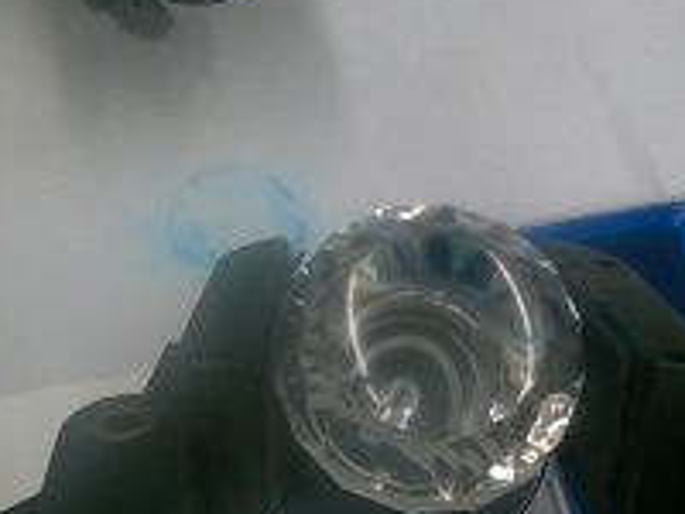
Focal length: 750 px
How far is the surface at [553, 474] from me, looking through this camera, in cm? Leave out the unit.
23.2

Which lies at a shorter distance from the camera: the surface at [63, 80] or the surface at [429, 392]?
surface at [429, 392]

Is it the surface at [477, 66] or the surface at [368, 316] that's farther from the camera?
surface at [477, 66]

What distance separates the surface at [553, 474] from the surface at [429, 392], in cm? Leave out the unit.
16.6

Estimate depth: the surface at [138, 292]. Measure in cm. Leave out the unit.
25.1

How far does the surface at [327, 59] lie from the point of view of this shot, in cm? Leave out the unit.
30.3

